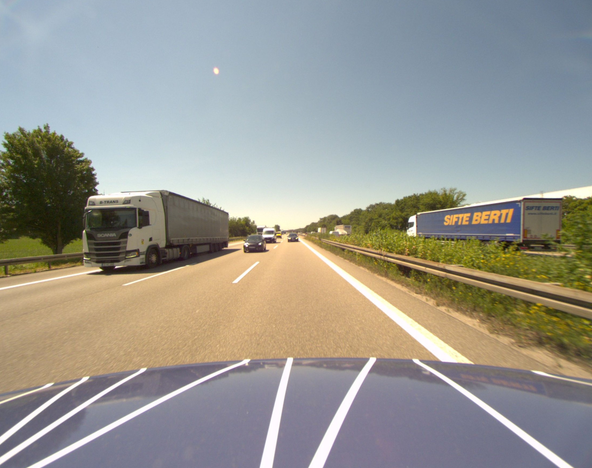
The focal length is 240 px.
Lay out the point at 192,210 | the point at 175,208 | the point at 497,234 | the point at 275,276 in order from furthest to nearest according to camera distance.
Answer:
1. the point at 497,234
2. the point at 192,210
3. the point at 175,208
4. the point at 275,276

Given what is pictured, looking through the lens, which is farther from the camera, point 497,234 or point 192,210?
point 497,234

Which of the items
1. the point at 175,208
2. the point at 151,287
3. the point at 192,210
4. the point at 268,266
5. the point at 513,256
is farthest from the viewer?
the point at 192,210

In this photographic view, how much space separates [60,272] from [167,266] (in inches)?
207

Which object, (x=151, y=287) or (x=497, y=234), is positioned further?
(x=497, y=234)

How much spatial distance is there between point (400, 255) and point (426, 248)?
0.95 m

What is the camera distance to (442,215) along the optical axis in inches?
1009

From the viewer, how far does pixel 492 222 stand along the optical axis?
19.2 metres

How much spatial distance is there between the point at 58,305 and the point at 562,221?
23.4 metres

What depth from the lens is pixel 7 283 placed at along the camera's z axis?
9.49 meters

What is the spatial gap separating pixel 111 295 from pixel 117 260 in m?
4.38

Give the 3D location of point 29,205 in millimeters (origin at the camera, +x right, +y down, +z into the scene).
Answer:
(-21032, -2200, 18794)

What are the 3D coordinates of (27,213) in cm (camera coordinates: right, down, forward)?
(-1823, -138, 1617)

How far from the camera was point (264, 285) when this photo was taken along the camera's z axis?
25.9 feet

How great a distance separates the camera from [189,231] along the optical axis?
16301 millimetres

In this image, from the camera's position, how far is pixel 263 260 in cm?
1510

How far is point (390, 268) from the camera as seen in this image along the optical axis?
9920 millimetres

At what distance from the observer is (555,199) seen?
14.7 metres

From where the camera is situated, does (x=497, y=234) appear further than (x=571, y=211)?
Yes

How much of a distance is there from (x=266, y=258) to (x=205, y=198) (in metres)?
39.3

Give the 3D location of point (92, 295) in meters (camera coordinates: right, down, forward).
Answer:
(-5.93, 1.78, 6.95)

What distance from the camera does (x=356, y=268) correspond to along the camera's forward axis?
10.8 metres

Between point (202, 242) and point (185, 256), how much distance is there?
2786 millimetres
